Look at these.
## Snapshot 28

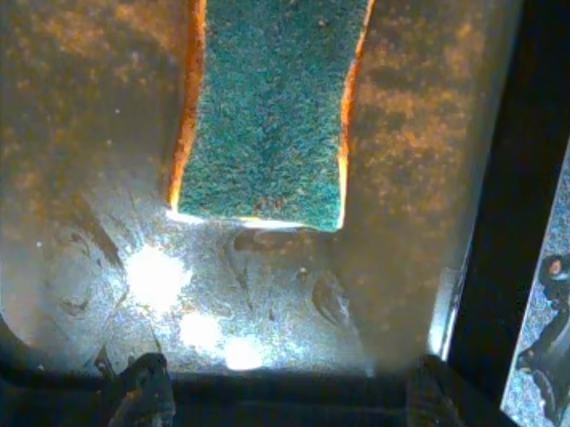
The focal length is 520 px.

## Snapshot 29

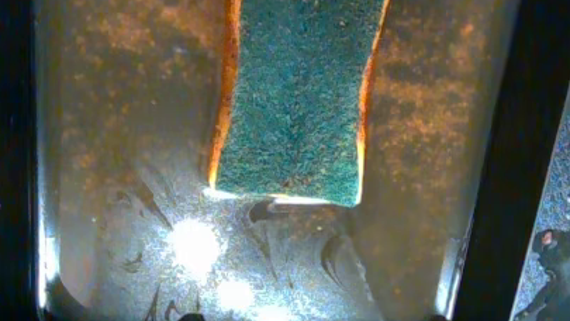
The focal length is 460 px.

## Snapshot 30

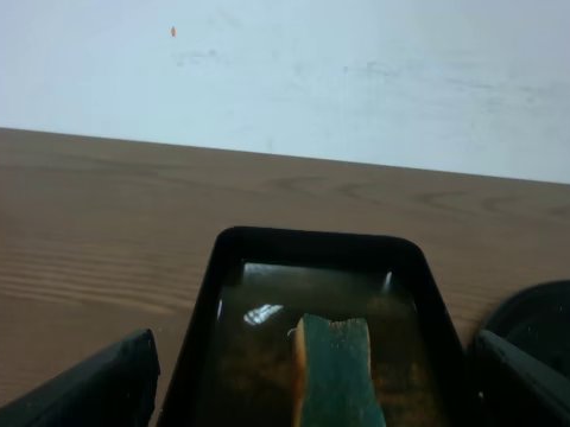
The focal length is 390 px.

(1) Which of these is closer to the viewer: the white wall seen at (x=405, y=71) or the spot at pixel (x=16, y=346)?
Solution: spot at pixel (x=16, y=346)
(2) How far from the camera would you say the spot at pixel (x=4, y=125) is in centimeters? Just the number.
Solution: 62.7
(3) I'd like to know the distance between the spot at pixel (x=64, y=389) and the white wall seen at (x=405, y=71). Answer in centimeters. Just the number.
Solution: 56.5
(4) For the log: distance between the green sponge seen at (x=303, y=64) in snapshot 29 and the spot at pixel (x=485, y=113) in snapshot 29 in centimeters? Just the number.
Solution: 8.3
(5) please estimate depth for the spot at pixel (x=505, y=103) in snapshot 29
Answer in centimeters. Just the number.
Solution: 17.4
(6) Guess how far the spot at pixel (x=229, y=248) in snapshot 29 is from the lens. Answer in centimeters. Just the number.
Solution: 18.9
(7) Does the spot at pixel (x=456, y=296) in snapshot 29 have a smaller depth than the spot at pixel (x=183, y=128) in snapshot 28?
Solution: No
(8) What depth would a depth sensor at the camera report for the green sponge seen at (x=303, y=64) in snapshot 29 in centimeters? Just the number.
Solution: 14.9
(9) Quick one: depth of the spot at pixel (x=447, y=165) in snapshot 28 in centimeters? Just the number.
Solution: 18.6
